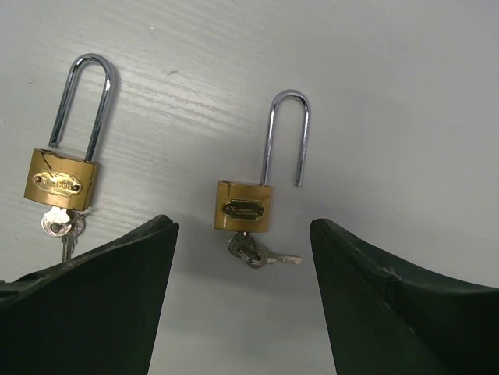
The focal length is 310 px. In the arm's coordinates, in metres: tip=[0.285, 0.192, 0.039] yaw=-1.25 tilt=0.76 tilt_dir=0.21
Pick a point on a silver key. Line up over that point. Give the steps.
Silver key: pixel (257, 254)
Spot straight below the gripper: (239, 216)
Error right in the picture ≈ 0.011 m
Error up in the picture ≈ -0.025 m
Picture right, in the arm's axes = (cos(yaw), sin(yaw)) = (cos(-1.25), sin(-1.25)) = (0.315, -0.949)
Picture up, in the arm's axes = (-sin(yaw), cos(yaw)) = (0.949, 0.315)
Move = error right × picture right + error up × picture up = 0.011 × (0.315, -0.949) + (-0.025) × (0.949, 0.315) = (-0.020, -0.018) m
Target = tip + move = (0.285, 0.192) + (-0.020, -0.018) = (0.265, 0.174) m
Distance to move = √((-0.020)² + (-0.018)²) = 0.027 m
Already lined up (within 0.02 m)? 0.027 ≥ 0.02, so no
